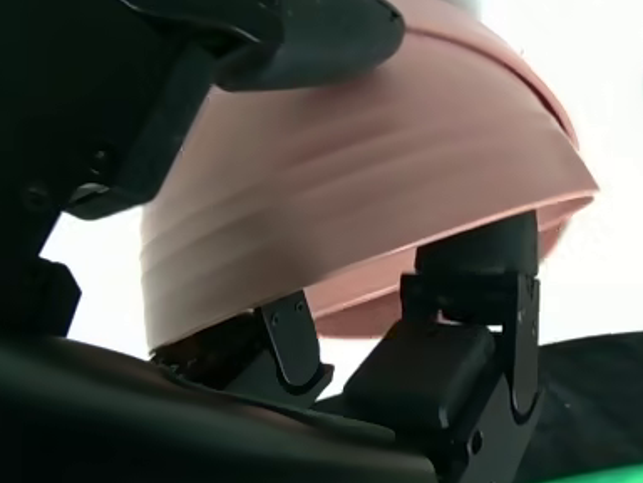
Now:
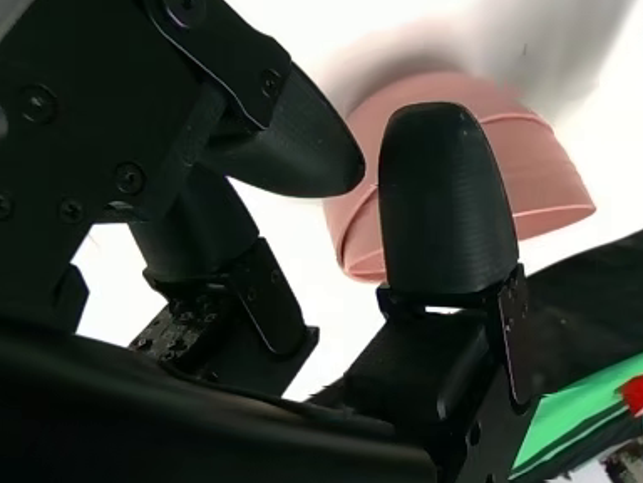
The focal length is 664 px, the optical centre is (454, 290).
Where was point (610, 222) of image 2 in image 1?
[637, 309]
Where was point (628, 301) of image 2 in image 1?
out of view
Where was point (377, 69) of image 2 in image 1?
hidden
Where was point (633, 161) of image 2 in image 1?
out of view
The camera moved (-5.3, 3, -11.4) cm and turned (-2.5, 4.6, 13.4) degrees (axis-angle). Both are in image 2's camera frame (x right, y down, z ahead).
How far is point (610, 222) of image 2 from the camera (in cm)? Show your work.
Same point in image 1: (637, 309)
Lens distortion: small
Without the rotation = (637, 309) rotated by (2.5, -4.6, -13.4) degrees = (577, 244)
Shift in x = 577 - 610 = -33 px
Pixels from centre = 577 - 454 = 123 px
Depth = (focal length · move right - pixels from centre · move ahead) / shift = (664 · (-5.3) - 123 · (-11.4)) / (-33) = (-3519.2 - (-1402.2)) / (-33) = -2117 / (-33) = 64.2 cm
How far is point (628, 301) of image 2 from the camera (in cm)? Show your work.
Same point in image 1: out of view, so can't triangulate
Depth ≈ 90.0 cm
